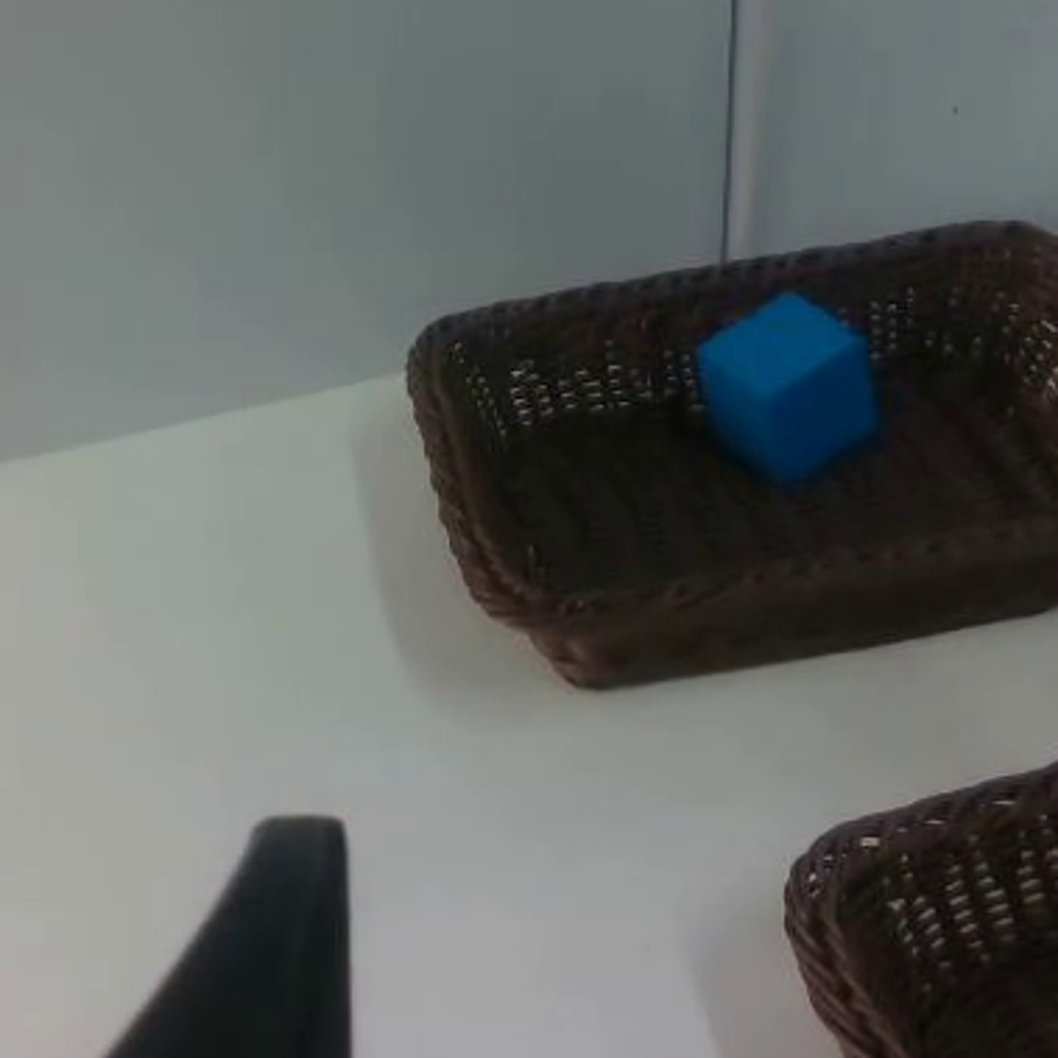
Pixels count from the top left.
11 cm of clearance, enough for the blue cube at (785,383)? (yes/no)
=> yes
Estimate how far from the lens the blue cube at (785,383) is. In cm, please.
=> 68.0 cm
